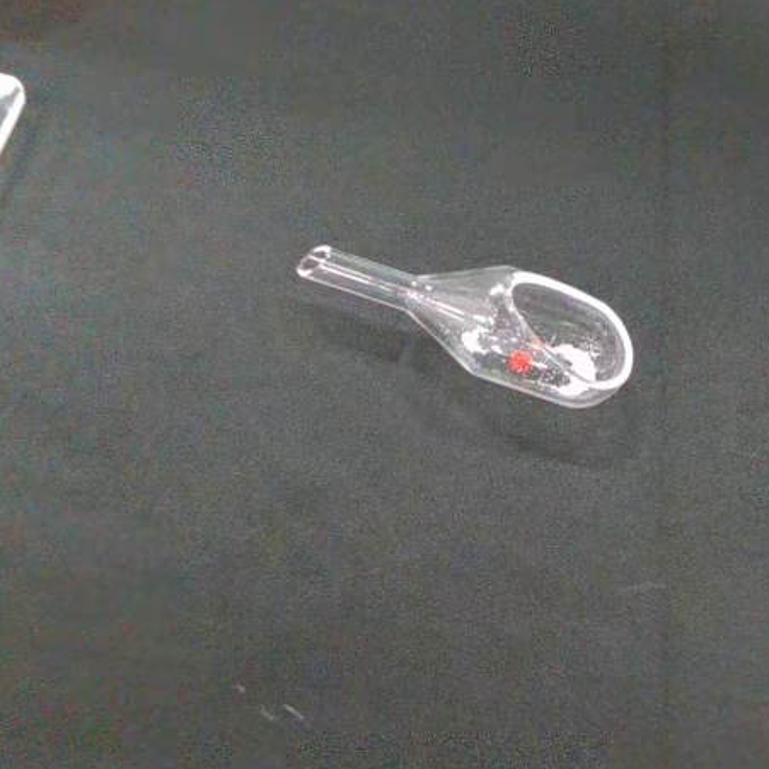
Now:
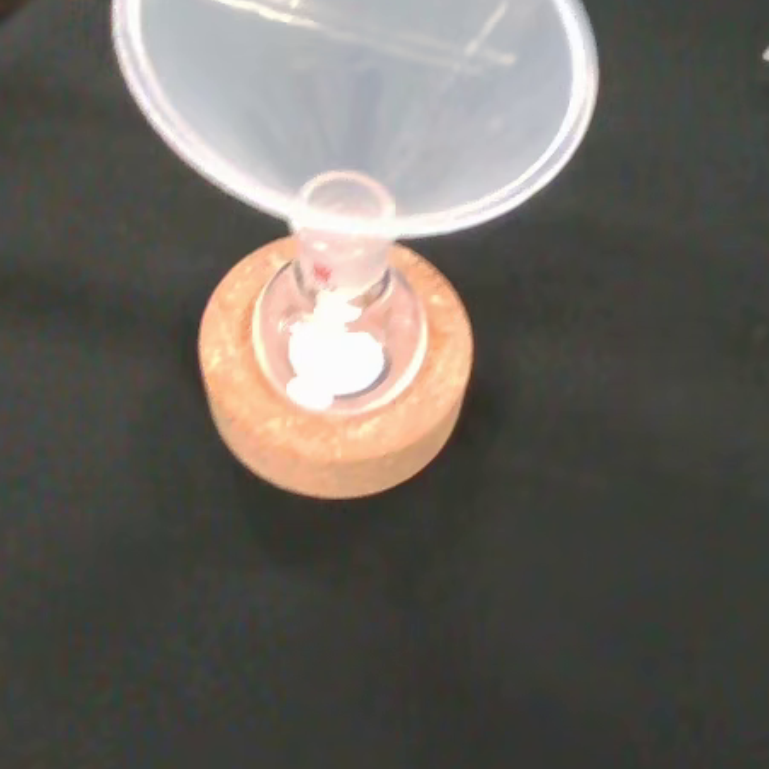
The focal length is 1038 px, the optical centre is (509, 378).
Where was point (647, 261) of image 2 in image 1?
[81, 587]
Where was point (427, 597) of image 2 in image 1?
out of view
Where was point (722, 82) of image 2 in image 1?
[245, 308]
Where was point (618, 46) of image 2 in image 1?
[99, 268]
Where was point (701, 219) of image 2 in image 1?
[181, 510]
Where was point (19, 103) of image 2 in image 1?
out of view
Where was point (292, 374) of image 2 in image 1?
out of view
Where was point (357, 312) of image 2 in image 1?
out of view
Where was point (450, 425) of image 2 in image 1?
out of view
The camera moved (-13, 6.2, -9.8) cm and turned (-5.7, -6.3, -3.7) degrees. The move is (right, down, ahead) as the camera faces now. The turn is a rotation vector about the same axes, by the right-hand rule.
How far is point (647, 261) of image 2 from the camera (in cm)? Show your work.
Same point in image 1: (81, 587)
Lens distortion: small
Without the rotation = (81, 587) rotated by (5.7, 6.3, 3.7) degrees = (205, 453)
Parallax in x = 205 - 647 = -442 px
Pixels from centre = 205 - 509 = -304 px
Depth = (focal length · move right - pixels from centre · move ahead) / parallax = (1038 · (-13) - (-304) · (-9.8)) / (-442) = (-13494 - 2979.2) / (-442) = -16473.2 / (-442) = 37.3 cm
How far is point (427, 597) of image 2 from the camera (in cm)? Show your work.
Same point in image 1: out of view, so can't triangulate
Depth by eye ≈ 30.5 cm
